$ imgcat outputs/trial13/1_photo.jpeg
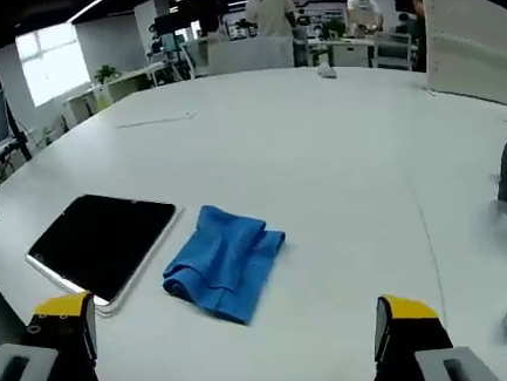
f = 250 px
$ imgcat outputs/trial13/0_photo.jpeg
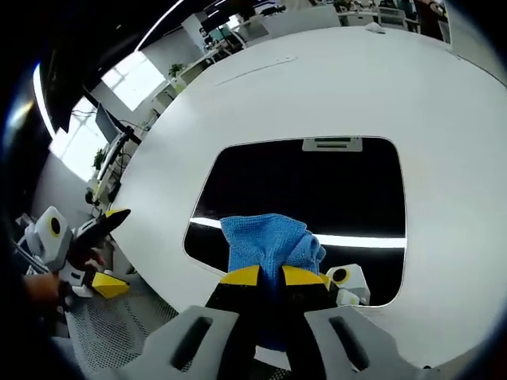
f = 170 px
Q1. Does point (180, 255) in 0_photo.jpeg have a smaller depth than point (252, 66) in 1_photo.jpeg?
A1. Yep

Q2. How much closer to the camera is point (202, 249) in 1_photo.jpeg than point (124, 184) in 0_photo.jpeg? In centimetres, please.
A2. 28.2 cm

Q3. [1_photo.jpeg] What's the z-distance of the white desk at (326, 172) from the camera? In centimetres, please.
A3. 32.6 cm

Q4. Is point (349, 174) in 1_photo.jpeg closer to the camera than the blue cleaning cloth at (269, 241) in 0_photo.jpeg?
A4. Nope

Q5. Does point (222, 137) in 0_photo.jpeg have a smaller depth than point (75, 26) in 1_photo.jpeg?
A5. Yep

